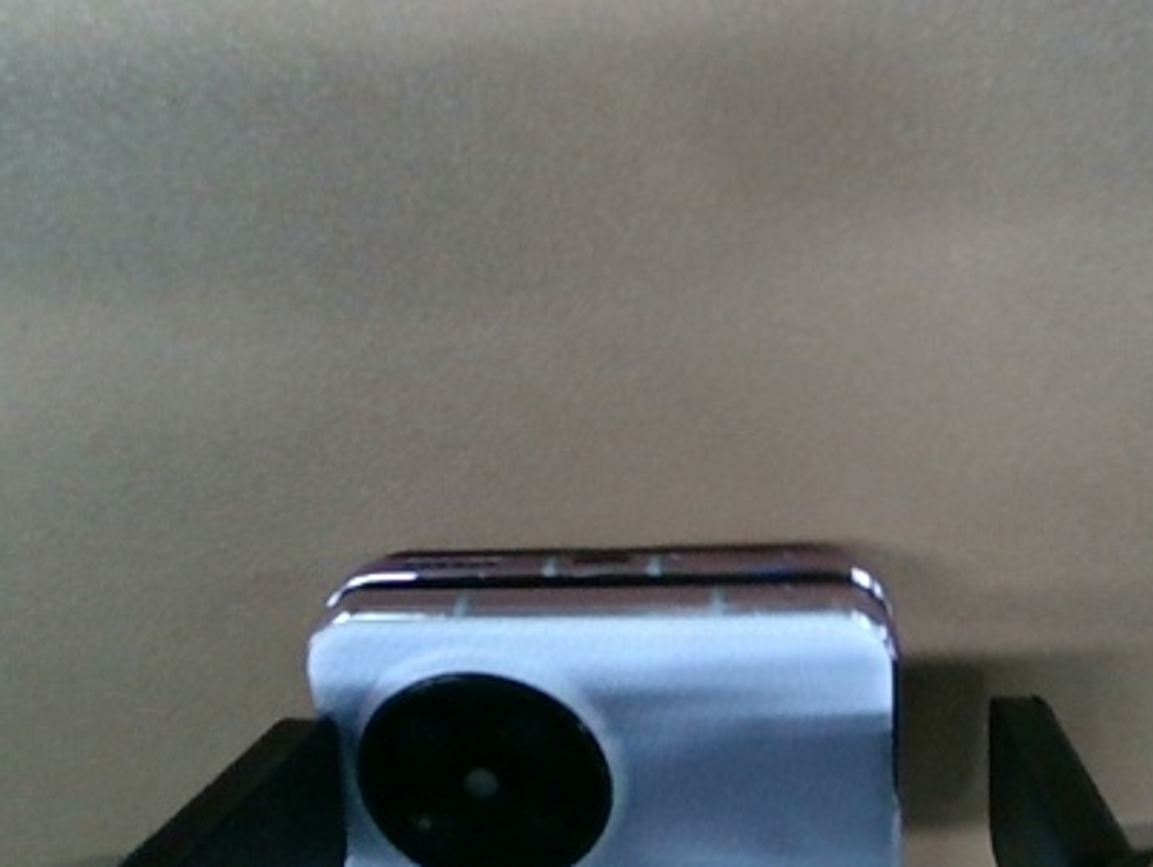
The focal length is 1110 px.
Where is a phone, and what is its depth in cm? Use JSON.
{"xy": [609, 776], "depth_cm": 13.6}
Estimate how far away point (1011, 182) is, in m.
0.13
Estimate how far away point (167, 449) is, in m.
0.14
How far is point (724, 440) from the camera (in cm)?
14.0
